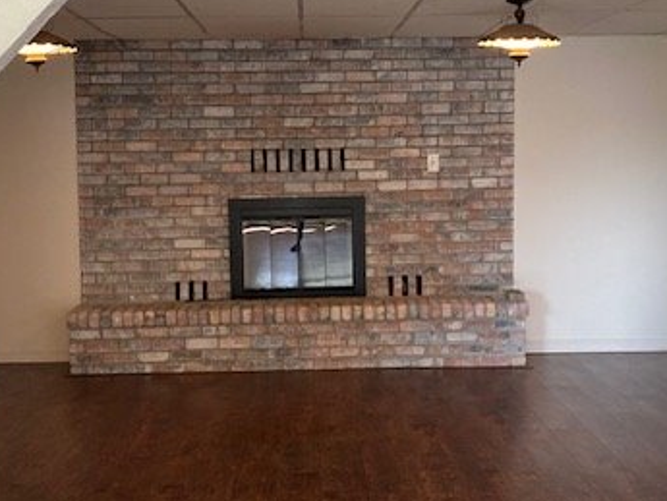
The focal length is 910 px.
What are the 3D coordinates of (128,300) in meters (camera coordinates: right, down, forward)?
(-1.50, 0.37, 6.67)

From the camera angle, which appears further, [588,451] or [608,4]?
[608,4]

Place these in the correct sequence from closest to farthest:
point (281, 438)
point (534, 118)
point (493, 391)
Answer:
point (281, 438) → point (493, 391) → point (534, 118)

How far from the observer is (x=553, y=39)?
484 centimetres

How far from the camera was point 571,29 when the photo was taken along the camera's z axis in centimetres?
627

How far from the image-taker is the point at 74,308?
21.5 ft

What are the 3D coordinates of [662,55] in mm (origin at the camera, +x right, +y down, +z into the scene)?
(2411, -1431, 6662)

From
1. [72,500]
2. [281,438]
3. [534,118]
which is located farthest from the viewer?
[534,118]

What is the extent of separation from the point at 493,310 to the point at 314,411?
1.70m

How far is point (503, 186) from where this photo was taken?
668 cm

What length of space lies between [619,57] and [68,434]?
15.1 ft

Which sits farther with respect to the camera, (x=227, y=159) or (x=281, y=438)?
(x=227, y=159)

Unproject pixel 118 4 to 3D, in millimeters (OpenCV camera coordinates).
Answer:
(-1169, -1337, 5002)

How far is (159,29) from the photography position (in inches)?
235

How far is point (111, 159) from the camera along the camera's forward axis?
6.60 m

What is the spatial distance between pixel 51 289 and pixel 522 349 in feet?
11.3

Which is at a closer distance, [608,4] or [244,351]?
[608,4]

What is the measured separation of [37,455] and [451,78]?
12.6 ft

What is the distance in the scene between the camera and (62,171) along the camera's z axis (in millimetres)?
6620

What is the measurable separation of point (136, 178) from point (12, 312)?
4.40ft

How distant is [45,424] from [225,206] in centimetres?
216

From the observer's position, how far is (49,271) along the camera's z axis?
21.9 ft

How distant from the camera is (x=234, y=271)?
6667 millimetres
